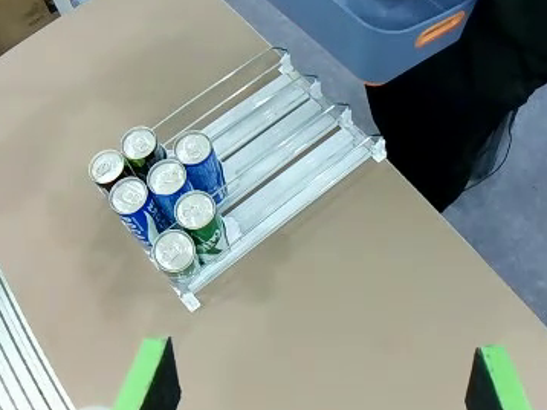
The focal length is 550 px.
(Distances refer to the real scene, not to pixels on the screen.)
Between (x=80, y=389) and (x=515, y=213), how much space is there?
4.946ft

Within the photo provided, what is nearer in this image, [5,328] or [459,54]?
[459,54]

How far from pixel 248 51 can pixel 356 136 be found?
26.3cm

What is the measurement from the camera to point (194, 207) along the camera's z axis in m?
0.671

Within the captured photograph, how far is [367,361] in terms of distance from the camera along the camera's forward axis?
711mm

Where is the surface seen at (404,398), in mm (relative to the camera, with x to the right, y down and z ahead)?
(171, 258, 686)

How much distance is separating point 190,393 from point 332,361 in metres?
0.199

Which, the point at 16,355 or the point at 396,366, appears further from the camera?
the point at 16,355

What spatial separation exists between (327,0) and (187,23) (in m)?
0.467

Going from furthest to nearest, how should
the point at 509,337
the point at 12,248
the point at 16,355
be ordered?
the point at 16,355
the point at 12,248
the point at 509,337

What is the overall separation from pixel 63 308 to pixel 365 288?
45.0cm

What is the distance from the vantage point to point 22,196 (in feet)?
2.844

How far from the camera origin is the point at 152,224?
722 millimetres

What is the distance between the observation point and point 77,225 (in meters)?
0.836

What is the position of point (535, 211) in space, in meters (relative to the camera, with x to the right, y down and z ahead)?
(0.894, 0.024, 1.728)

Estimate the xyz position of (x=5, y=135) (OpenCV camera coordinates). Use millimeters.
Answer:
(-495, -126, 923)

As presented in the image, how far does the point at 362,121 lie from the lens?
6.304 feet

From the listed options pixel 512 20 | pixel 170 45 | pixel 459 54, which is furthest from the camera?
pixel 170 45

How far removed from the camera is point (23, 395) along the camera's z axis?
2.799ft

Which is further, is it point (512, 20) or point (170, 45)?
point (170, 45)

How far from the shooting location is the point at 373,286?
2.475 ft

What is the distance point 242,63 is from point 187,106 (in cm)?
12.5

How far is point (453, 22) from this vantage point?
62.7 cm
